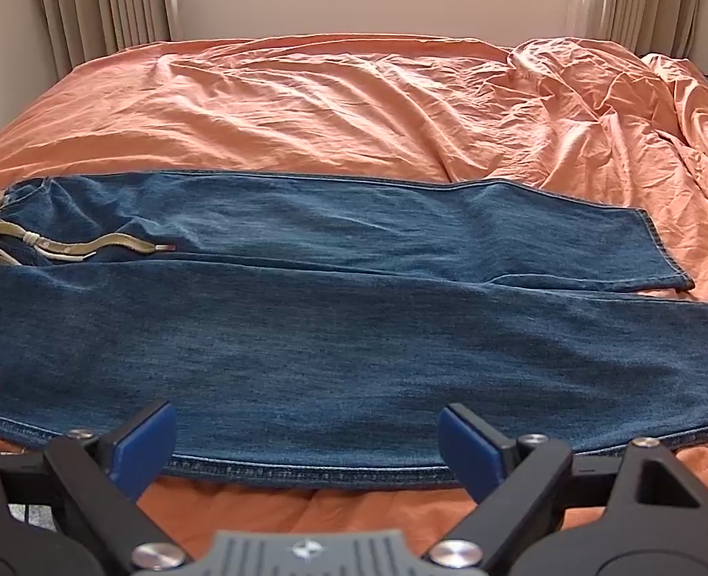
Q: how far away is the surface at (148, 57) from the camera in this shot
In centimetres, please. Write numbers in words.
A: One hundred eleven centimetres.
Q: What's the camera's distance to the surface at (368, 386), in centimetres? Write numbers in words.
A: Forty-one centimetres.
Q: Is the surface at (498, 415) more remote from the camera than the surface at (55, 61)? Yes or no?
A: No.
